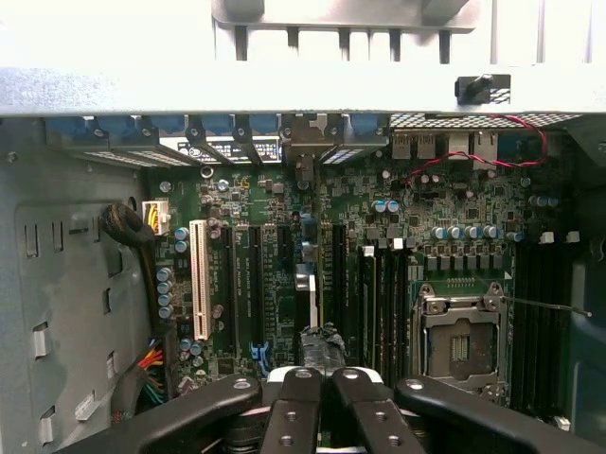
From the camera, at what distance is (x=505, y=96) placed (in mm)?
127

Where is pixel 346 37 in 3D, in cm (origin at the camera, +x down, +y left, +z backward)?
(-14.9, -3.4, -28.5)

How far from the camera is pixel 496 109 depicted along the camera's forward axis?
12.8 cm

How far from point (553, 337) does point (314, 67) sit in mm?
294

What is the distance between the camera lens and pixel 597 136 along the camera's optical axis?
217mm

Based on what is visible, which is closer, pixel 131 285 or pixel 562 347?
pixel 131 285

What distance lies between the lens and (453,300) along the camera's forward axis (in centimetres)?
28.2

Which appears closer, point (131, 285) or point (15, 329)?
point (15, 329)

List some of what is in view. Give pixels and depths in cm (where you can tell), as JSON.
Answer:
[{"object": "gpu", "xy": [322, 347]}, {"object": "motherboard", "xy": [378, 246], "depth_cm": 26.2}, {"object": "empty processor socket", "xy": [461, 334], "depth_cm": 28.8}]

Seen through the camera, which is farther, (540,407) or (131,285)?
(540,407)

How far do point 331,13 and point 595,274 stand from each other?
0.910 feet

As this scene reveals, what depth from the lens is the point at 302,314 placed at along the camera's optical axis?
0.21 meters

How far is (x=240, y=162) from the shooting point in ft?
0.87

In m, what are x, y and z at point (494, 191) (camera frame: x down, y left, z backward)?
(-0.030, -0.146, -0.281)

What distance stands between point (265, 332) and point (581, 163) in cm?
26.9

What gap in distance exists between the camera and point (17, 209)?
144 mm

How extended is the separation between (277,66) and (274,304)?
0.632ft

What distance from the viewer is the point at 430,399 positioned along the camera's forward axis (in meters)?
0.10
